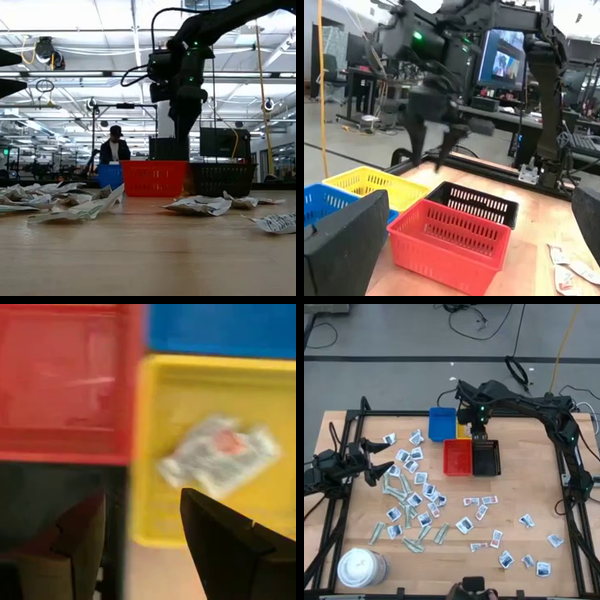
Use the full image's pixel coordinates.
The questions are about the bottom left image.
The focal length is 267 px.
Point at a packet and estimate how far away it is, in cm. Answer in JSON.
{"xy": [219, 455], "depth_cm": 19.2}
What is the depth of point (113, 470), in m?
0.160
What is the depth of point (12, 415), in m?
0.205
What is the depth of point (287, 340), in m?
0.191
